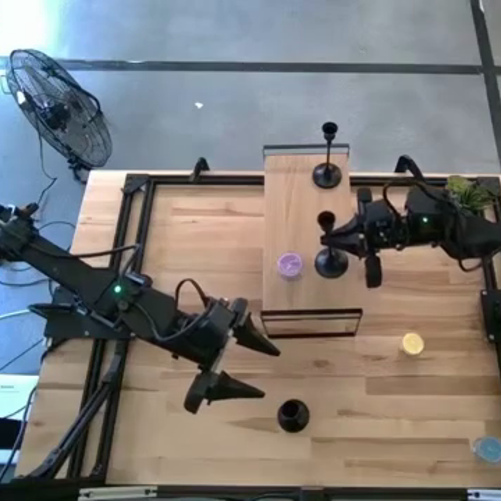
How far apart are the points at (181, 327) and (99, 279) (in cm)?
13.9
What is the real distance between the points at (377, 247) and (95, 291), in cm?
46.5
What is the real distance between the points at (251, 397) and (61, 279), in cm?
31.9
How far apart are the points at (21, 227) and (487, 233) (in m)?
0.731
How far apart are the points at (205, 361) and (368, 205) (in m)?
0.363
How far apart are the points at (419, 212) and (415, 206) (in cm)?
1.1
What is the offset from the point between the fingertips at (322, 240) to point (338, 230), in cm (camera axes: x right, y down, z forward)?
3.0, -1.8, -0.7
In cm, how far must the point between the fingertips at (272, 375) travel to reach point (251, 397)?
4.6
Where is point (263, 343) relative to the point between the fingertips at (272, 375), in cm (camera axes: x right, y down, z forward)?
-1.4, -4.3, 1.9
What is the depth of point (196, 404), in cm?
57.1
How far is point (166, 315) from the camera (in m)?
0.557
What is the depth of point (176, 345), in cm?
62.3
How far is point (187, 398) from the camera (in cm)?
56.9
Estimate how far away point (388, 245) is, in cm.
79.4
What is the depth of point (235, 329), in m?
0.679
